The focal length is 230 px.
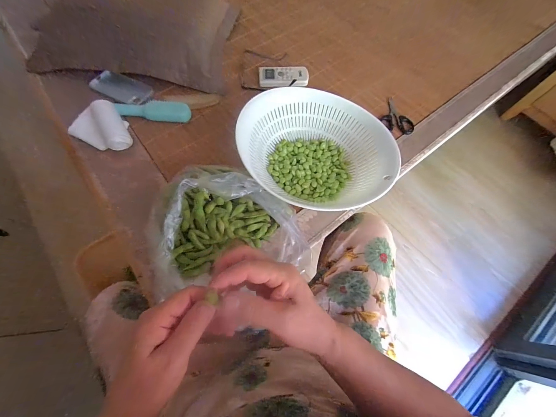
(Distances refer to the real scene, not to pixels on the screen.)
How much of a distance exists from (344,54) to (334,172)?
1.257 feet

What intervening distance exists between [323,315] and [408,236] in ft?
2.965

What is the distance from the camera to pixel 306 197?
0.439 metres

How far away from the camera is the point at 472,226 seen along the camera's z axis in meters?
0.969

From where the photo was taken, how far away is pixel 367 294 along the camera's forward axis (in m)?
0.411

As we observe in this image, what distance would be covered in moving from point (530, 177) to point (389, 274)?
3.780ft

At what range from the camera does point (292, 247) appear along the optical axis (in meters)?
0.406

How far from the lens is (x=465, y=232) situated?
3.069ft

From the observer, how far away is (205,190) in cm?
38.1

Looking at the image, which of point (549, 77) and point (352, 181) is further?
point (549, 77)

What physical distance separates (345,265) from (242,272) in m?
0.266

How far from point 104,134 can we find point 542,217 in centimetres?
155.5

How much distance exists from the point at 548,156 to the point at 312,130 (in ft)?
4.043

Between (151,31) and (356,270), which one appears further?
(151,31)

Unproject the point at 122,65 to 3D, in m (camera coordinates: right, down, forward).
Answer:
(-0.407, -0.374, 0.610)

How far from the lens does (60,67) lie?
21.14 inches

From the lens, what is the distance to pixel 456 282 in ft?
2.841

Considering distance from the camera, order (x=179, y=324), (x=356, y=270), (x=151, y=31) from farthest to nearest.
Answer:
(x=151, y=31), (x=356, y=270), (x=179, y=324)

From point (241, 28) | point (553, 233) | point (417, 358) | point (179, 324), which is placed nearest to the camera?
point (179, 324)

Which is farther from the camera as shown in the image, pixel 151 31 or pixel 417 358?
pixel 417 358

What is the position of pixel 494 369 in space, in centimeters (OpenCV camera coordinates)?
(70.5, 52.6, 76.4)

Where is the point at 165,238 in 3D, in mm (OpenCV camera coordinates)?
(-173, 46, 359)

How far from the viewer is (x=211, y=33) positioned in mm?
649
